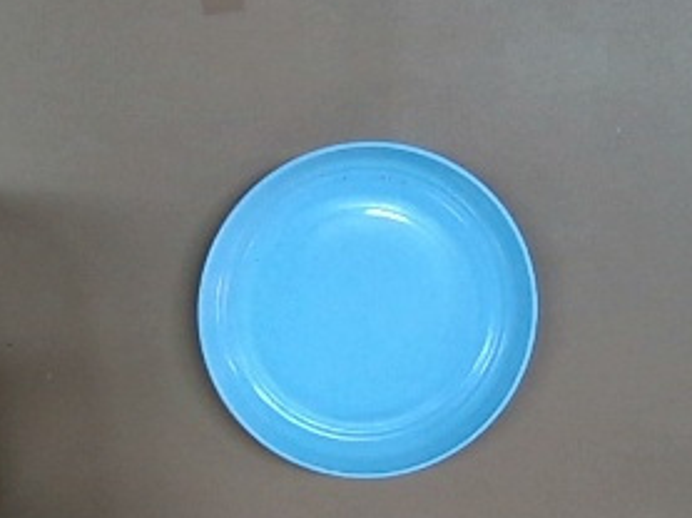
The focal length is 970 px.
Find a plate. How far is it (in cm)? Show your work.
Pixel: (367, 292)
Edge pixels: (197, 310), (536, 310)
Size in pixels = 536 - 197 = 339 px
Real size ~ 20.0 cm
Depth = focal length * real size / size in pixels = 970 * 20.0 / 339 = 57.2 cm
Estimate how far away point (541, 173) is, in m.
0.574
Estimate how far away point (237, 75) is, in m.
0.560
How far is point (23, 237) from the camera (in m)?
0.574
